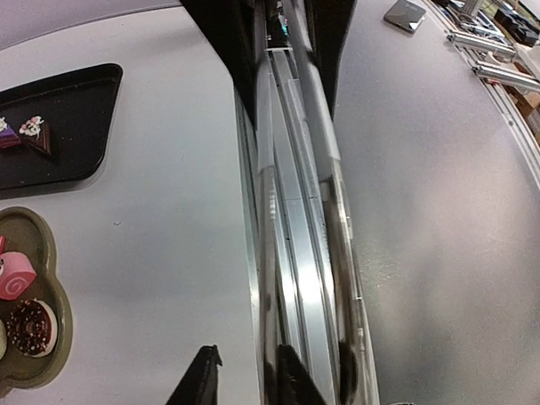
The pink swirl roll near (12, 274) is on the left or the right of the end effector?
The pink swirl roll near (12, 274)? left.
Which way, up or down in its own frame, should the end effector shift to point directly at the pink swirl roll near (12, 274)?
For pointing at the pink swirl roll near (12, 274), the required vertical shift in the gripper frame is down.
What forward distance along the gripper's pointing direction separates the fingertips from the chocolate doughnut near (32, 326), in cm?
That'd be 11.6 centimeters.
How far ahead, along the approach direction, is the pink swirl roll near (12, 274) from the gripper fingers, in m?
0.152 meters along the approach axis.
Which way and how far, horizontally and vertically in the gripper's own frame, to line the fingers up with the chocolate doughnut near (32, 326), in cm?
The gripper should go 24.5 centimeters left and 15.3 centimeters down.
